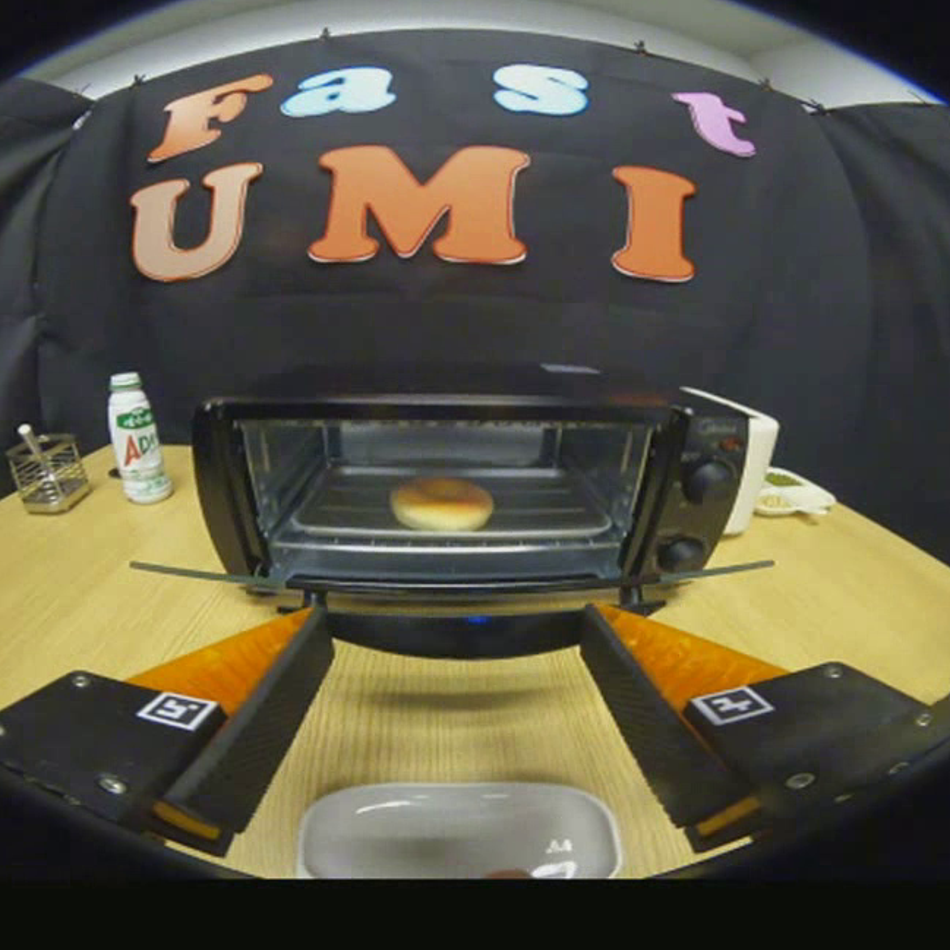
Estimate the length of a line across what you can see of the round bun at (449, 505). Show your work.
Real size ≈ 7.8 cm
Endpoints: (391, 505), (494, 505)
Size in the image = 494 - 391 = 103 px
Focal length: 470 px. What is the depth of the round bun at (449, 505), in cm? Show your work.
Depth = focal length × real size / size in the image = 470 × 7.8 / 103 = 35.6 cm
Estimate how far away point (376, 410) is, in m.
0.271
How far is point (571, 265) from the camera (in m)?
0.790
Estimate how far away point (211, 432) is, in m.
0.267
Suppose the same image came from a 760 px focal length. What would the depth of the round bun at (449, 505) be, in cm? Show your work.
Depth = focal length × real size / size in the image = 760 × 7.8 / 103 = 57.6 cm
